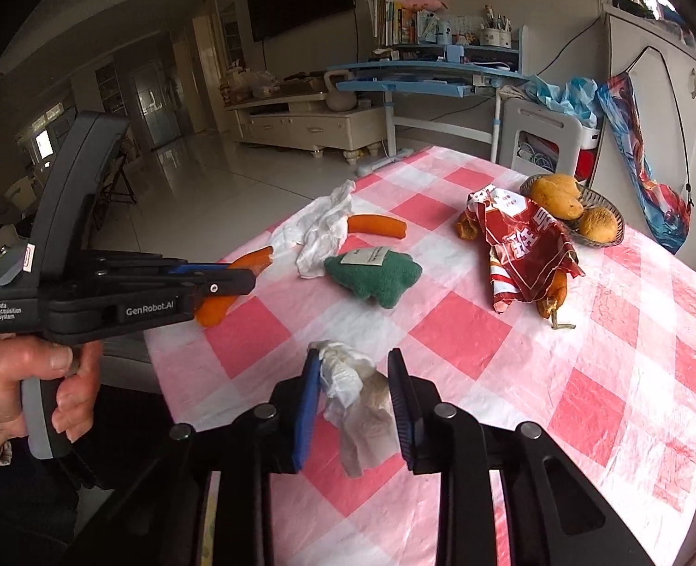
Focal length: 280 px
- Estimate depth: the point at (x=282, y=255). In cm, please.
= 25.8
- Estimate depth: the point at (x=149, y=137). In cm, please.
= 334.1
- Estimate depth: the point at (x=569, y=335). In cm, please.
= 15.9
